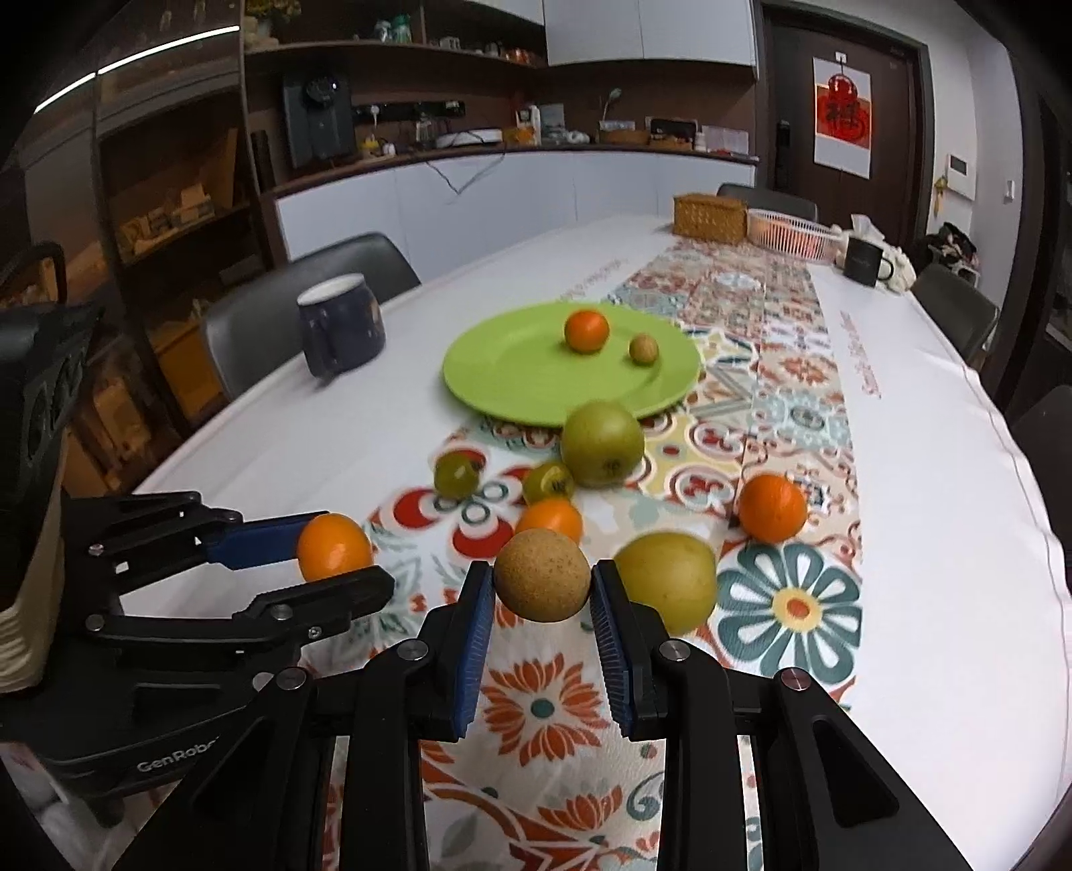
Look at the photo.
Input: Can you tell how far the green plate is from the camera?
a: 35.2 centimeters
b: 50.5 centimeters
Output: a
Input: need width of the tan round fruit at [541, 573]
a: 0.3 centimeters
b: 0.6 centimeters
c: 2.7 centimeters
d: 1.3 centimeters
Output: c
Input: The big yellow-green fruit at [668, 569] — depth?
a: 15.4 centimeters
b: 7.5 centimeters
Output: a
Input: How far apart, point to point, are the big yellow-green fruit at [668, 569] and the green plate at [511, 367]?
a: 24.6 centimeters
b: 15.3 centimeters
c: 39.6 centimeters
Output: a
